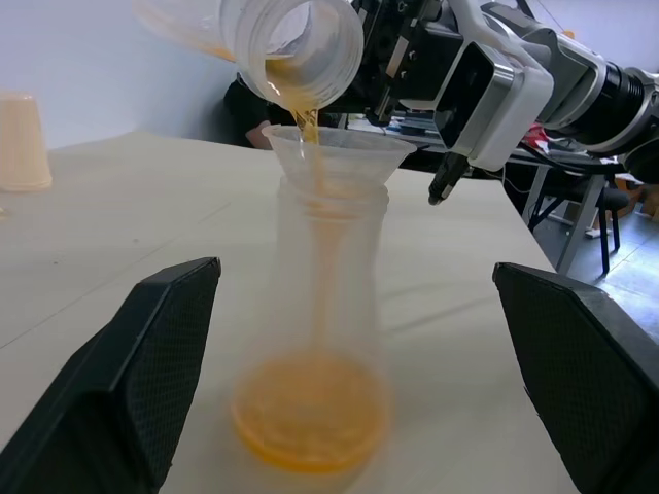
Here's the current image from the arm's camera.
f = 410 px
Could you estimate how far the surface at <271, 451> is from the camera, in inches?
It's 7.6 in away.
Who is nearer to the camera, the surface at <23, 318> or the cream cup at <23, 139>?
The surface at <23, 318> is closer to the camera.
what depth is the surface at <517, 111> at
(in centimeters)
The depth is 16.5 cm.
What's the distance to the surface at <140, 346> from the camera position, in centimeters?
About 6.1 cm.
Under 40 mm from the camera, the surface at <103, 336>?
No.
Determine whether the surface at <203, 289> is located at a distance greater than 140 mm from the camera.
No.
